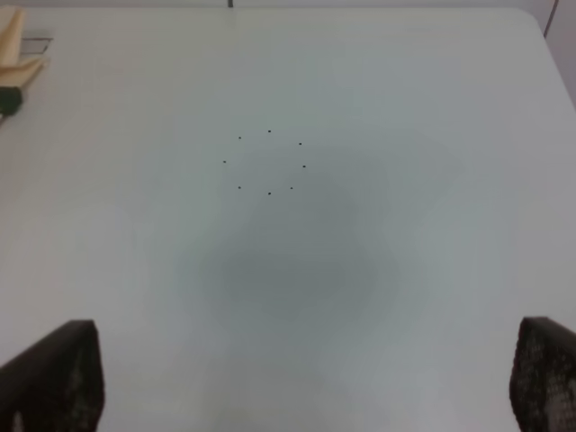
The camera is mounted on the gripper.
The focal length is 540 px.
The camera sees the point at <163, 127> at a depth of 56.7 cm.
The depth of the bag at pixel <18, 49> is 61.9 cm.
The point at <388, 47> has a depth from the camera of 64.0 cm.
